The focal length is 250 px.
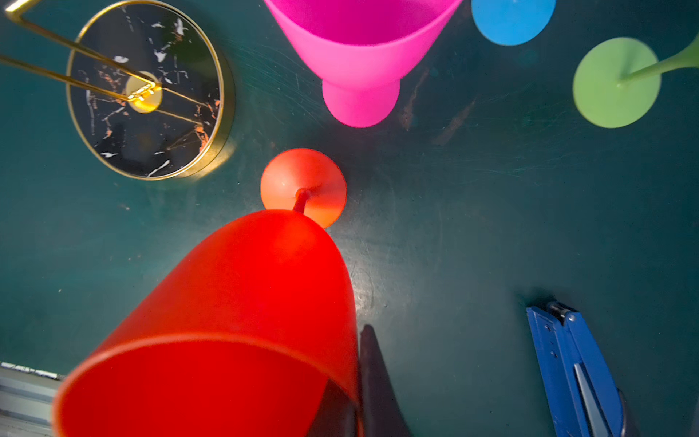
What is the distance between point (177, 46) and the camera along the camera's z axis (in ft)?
0.75

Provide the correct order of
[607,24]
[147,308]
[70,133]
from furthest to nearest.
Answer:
[70,133]
[607,24]
[147,308]

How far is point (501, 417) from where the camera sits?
0.26m

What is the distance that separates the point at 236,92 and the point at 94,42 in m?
0.14

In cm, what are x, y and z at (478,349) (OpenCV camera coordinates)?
(13.4, 14.7, 25.8)

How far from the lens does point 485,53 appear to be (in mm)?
232

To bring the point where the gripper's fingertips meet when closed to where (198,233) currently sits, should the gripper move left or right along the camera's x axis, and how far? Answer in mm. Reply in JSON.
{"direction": "left", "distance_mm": 162}

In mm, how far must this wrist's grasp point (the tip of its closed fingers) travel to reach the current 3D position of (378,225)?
163

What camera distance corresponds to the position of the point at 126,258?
26.9 centimetres

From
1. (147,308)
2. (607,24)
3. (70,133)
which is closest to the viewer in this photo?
(147,308)

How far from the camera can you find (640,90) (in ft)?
0.74

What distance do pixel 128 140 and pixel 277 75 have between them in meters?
0.16

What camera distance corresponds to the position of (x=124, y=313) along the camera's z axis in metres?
0.28

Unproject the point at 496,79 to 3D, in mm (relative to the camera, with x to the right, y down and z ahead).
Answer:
(138, -106, 234)

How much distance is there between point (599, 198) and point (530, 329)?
13.9 centimetres

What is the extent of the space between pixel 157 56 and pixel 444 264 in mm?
336

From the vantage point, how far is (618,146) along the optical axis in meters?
0.23

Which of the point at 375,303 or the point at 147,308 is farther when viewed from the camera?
the point at 375,303

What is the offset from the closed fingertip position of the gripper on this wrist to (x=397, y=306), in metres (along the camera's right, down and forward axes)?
(0.050, 0.054, 0.164)

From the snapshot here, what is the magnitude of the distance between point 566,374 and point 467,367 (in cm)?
8.3

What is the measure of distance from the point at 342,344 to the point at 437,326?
231 mm

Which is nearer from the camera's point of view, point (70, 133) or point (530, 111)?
point (530, 111)

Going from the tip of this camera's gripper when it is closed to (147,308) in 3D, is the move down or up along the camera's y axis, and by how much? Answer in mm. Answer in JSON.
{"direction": "up", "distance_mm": 25}

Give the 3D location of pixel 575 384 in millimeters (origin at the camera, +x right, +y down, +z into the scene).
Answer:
(201, 156, 221)

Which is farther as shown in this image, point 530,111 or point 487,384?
point 487,384

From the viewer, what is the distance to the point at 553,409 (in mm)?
253

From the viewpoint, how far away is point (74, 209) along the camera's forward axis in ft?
0.88
